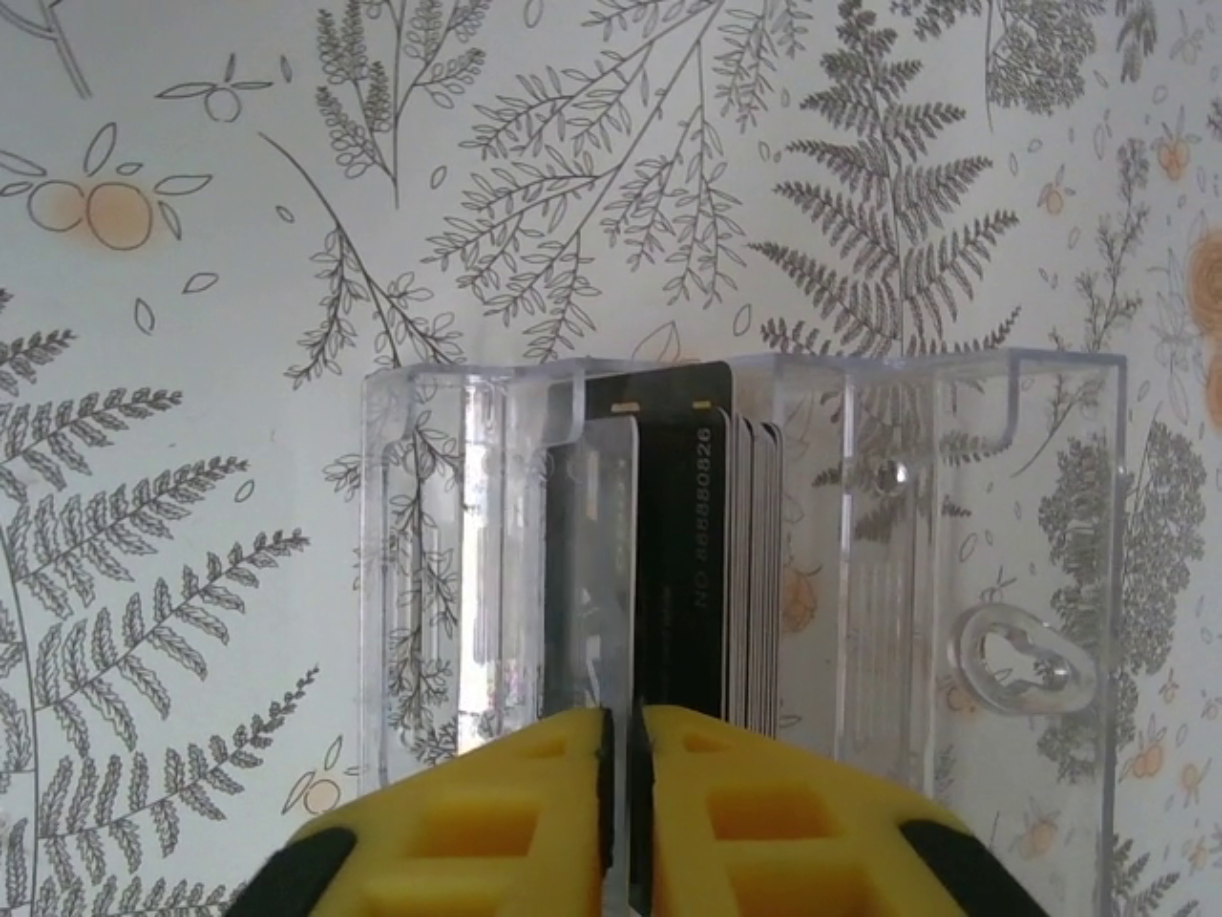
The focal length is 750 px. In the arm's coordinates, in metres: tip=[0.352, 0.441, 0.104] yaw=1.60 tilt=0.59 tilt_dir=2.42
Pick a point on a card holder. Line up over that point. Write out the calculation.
Card holder: pixel (948, 619)
Where the gripper would land: (466, 611)
Error right in the picture ≈ 0.149 m
Error up in the picture ≈ -0.019 m
Picture right, in the arm's axes = (cos(yaw), sin(yaw)) = (cos(1.60), sin(1.60)) = (-0.029, 1.000)
Picture up, in the arm's axes = (-sin(yaw), cos(yaw)) = (-1.000, -0.029)
Move = error right * picture right + error up * picture up = 0.149 * (-0.029, 1.000) + (-0.019) * (-1.000, -0.029) = (0.015, 0.150) m
New position = tip + move = (0.352, 0.441) + (0.015, 0.150) = (0.367, 0.591) m
Length of the move = sqrt(0.015^2 + 0.150^2) = 0.151 m
Lined up to begin with (within 0.02 m)? 0.151 >= 0.02, so no
